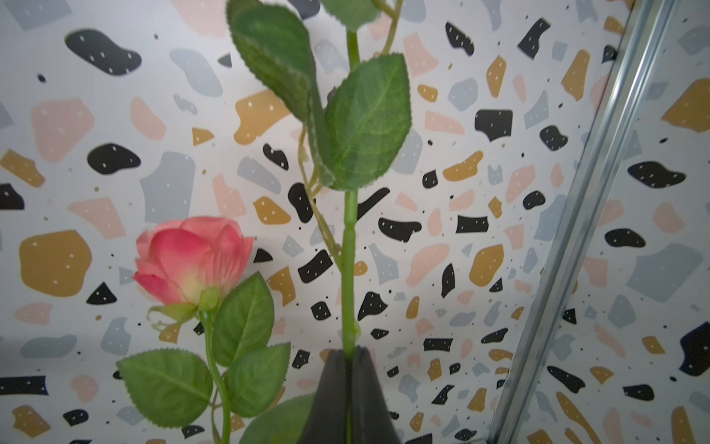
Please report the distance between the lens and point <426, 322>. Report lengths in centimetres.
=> Looking through the camera, point <426, 322> is about 37.4 cm away.
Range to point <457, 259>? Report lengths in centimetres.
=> Point <457, 259> has a depth from the camera of 35.8 cm.
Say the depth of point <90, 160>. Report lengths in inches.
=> The camera is separated from point <90, 160> by 8.8 in.
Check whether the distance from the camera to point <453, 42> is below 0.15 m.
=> Nope
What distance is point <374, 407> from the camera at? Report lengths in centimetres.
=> Point <374, 407> sits 6.6 cm from the camera.
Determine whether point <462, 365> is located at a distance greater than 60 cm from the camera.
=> Nope
